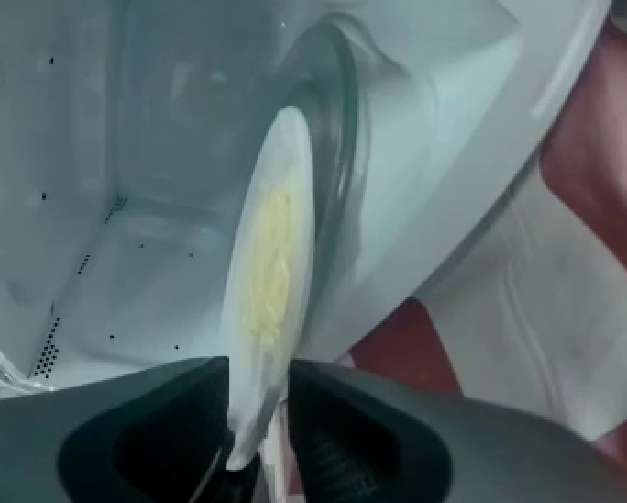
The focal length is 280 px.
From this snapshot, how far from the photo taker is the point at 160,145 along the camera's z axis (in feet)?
0.869

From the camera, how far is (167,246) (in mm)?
310

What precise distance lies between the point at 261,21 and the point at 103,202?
0.279m

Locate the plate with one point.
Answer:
(272, 246)

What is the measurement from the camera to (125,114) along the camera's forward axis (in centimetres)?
22.7

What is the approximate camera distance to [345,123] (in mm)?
111

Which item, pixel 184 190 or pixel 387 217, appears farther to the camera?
pixel 184 190

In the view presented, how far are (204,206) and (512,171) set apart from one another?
330 mm

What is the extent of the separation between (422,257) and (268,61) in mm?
235

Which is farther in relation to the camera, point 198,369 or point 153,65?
point 153,65

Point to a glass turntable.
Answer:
[345, 118]

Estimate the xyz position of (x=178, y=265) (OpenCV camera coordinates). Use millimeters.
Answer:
(-159, 19, 303)

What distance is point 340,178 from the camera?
11.3 centimetres

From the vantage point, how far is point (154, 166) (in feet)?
0.917

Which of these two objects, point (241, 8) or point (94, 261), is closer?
point (241, 8)

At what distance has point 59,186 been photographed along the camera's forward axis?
195 millimetres

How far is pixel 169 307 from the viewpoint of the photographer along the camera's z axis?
0.262 meters

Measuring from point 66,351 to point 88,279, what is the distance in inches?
3.32

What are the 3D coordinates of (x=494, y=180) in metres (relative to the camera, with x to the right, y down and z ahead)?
(0.057, -0.020, 0.080)
